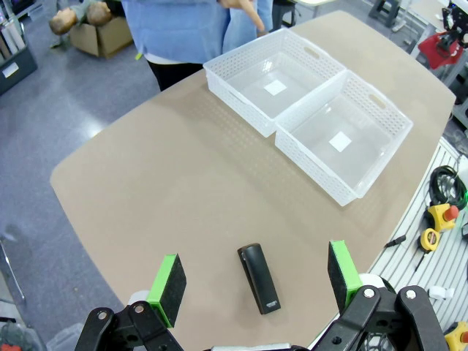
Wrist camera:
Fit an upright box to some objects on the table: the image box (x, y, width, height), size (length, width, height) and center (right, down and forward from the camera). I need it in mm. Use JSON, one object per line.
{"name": "white plastic basket", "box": [275, 71, 137, 135], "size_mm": [366, 225, 73], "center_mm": [275, -118, 555]}

